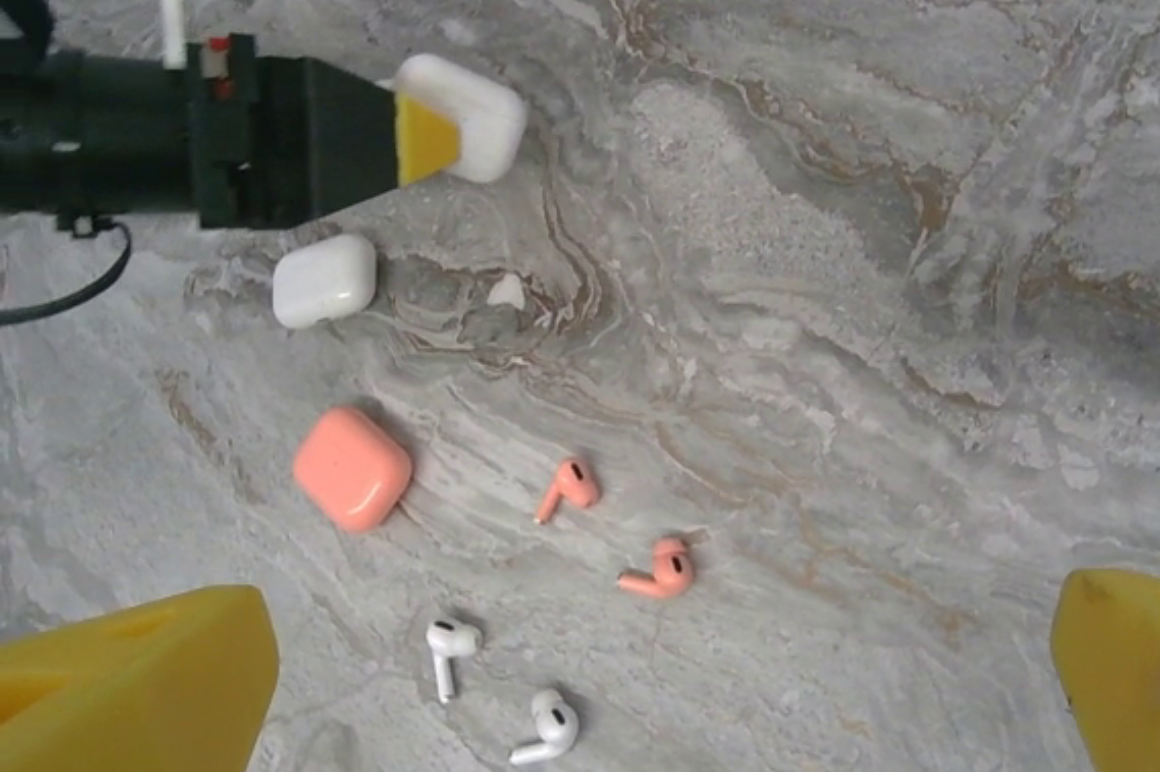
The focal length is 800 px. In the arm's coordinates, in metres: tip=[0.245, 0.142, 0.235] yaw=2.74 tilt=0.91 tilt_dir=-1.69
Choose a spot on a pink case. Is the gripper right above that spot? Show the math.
Pink case: at (353, 467)
Spot straight below the gripper: (876, 648)
Error right in the image ≈ -0.220 m
Error up in the image ≈ 0.080 m
Image right, in the arm's axes = (cos(yaw), sin(yaw)) = (cos(2.74), sin(2.74)) = (-0.920, 0.391)
Image up, in the arm's axes = (-sin(yaw), cos(yaw)) = (-0.391, -0.920)
Move = error right · image right + error up · image up = -0.220 · (-0.920, 0.391) + 0.080 · (-0.391, -0.920) = (0.171, -0.160) m
Target = tip + move = (0.245, 0.142) + (0.171, -0.160) = (0.416, -0.018) m
Length of the move = √(0.171² + (-0.160)²) = 0.234 m
Lined up (within 0.02 m)? 0.234 ≥ 0.02, so no
